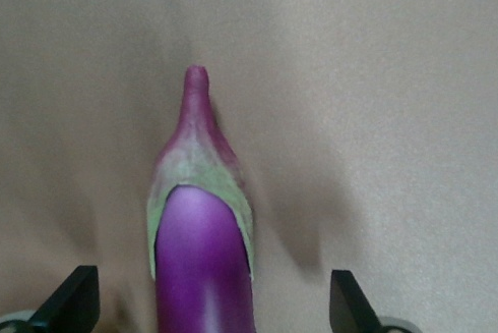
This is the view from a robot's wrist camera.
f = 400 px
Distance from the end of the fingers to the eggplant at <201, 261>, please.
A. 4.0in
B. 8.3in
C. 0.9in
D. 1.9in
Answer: D
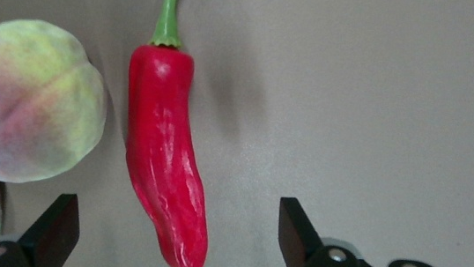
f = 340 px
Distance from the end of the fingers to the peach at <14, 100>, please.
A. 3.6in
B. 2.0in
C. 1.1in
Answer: A
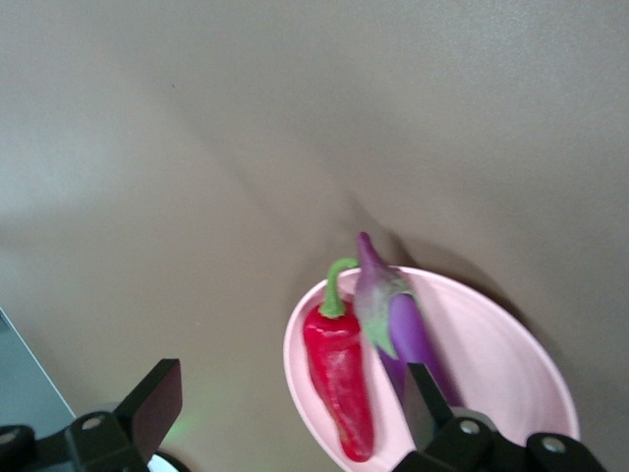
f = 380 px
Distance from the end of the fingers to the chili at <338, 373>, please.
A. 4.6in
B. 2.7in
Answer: A
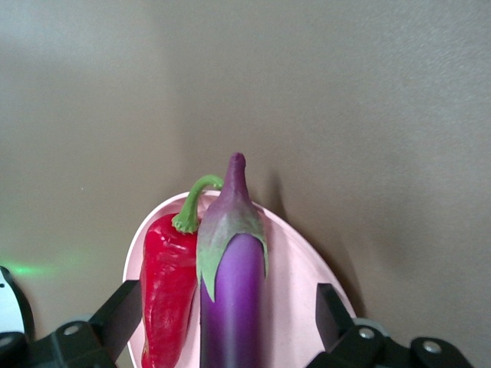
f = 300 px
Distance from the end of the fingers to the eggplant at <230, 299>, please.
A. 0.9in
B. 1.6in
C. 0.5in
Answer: A
